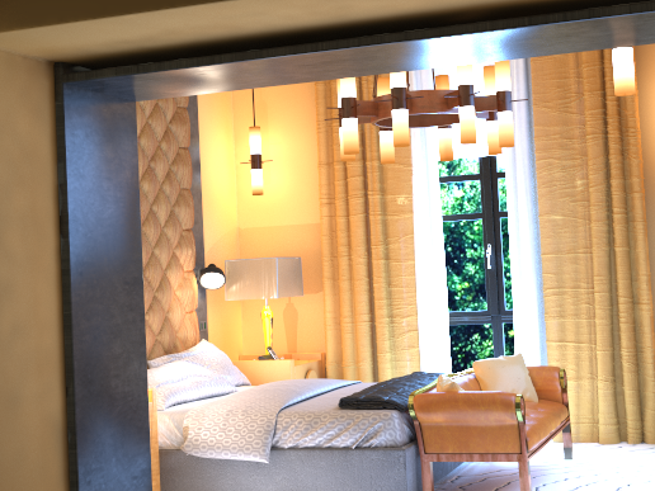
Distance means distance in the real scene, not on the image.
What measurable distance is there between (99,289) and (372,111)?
2.20 meters

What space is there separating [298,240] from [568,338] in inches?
87.9

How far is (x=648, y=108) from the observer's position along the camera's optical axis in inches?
311

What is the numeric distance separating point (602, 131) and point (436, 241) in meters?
1.46

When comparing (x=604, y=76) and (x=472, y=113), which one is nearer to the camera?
(x=472, y=113)

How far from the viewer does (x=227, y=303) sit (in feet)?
28.8

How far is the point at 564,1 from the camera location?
13.0ft

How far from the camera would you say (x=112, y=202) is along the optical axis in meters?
4.93

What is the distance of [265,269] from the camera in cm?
818

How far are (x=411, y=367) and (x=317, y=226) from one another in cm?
133

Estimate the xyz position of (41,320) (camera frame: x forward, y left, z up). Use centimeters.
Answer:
(446, 112, -29)

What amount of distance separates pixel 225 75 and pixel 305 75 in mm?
336

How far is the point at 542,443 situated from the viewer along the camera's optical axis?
6344mm

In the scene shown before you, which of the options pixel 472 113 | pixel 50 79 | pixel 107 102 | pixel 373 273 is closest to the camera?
pixel 50 79

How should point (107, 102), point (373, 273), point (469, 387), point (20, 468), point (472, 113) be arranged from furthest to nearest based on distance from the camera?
point (373, 273) → point (469, 387) → point (472, 113) → point (107, 102) → point (20, 468)

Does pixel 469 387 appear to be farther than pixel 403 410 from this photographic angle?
Yes

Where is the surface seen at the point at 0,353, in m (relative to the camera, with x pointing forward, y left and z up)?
(4.22, 1.21, -0.40)

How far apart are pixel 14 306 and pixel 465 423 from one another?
265cm

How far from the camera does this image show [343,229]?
8.48m

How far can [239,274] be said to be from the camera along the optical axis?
27.1 ft

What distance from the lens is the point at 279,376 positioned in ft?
26.6

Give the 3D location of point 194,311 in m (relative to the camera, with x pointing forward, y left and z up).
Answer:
(8.11, 0.95, -0.47)

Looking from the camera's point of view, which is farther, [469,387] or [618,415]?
[618,415]
